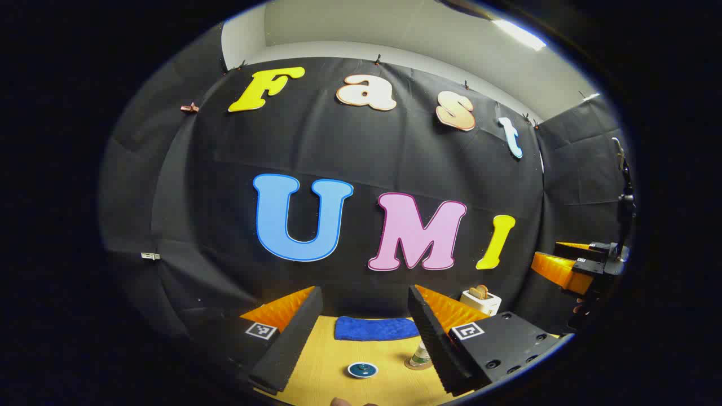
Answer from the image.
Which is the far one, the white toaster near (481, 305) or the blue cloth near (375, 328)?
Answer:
The blue cloth is more distant.
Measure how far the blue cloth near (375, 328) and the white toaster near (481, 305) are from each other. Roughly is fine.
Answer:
43 cm or so.
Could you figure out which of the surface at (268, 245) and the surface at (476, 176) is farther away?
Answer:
I'd go with the surface at (476, 176).
